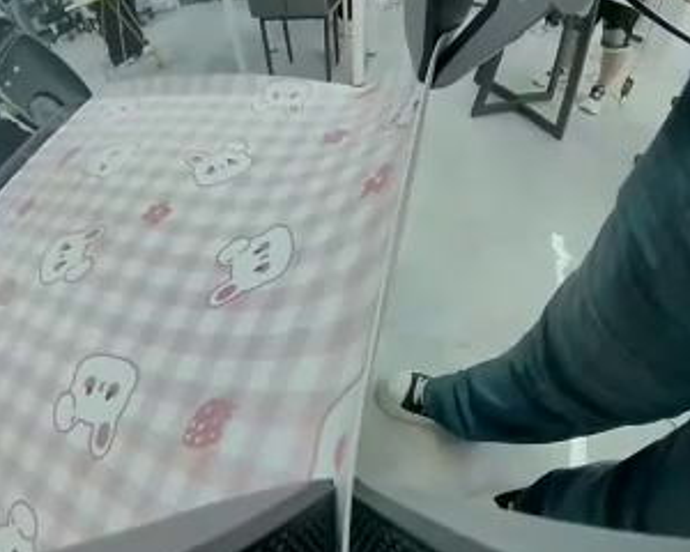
From the camera's point of view, which is nearer: the point at (x=488, y=47) or the point at (x=518, y=491)? -> Pretty sure it's the point at (x=488, y=47).
Find the distance between the point at (x=139, y=516) and the camera. -> 5.4 inches or so.
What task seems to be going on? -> No clear task; the gripper is over a table edge
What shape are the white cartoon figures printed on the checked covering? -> They are shaped like rounded cartoon animal heads with ears.
camera to the point at (x=228, y=479) distance pls -> Estimated at 5.8 inches.
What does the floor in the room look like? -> The floor is pale, smooth and slightly shiny.
Along the viewing direction, how far away is the spot at pixel (x=162, y=290)? -> Approximately 8.4 inches.
